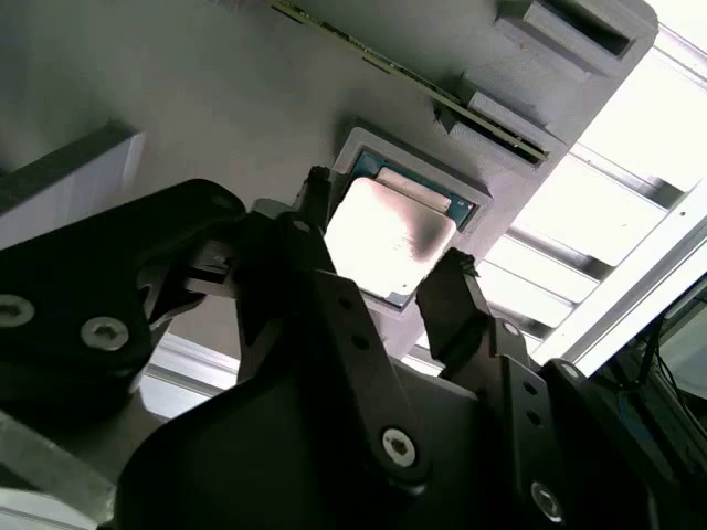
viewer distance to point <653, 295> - 0.20 m
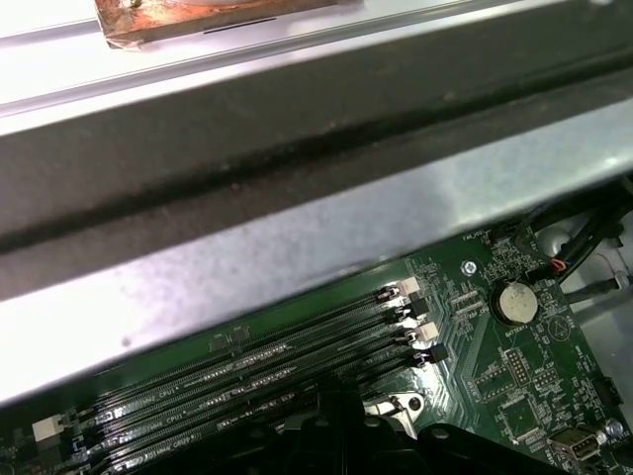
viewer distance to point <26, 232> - 0.03 m
